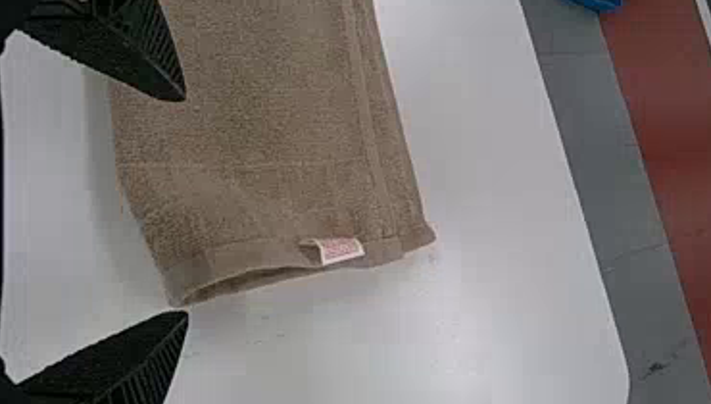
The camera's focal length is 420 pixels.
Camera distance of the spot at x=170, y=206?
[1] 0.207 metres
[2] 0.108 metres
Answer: 1
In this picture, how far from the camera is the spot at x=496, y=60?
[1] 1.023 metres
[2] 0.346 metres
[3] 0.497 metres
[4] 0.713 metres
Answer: 2
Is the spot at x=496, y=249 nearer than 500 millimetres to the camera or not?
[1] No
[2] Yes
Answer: 2
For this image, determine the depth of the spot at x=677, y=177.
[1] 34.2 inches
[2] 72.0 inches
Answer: 2
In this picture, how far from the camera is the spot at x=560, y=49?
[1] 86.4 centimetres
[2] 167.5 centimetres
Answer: 2
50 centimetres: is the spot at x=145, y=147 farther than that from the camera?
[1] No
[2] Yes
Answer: 1
